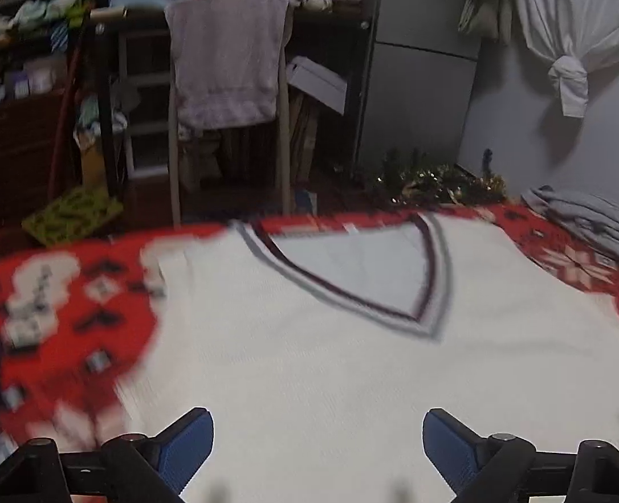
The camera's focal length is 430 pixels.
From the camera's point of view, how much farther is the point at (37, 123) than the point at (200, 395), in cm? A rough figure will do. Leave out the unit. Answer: 105
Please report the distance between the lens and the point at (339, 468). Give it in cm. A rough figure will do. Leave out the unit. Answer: 20
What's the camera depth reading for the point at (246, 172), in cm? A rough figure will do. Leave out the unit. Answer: 165
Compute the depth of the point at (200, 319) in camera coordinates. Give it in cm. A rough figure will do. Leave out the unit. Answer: 29
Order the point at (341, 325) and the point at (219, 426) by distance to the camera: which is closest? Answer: point at (219, 426)
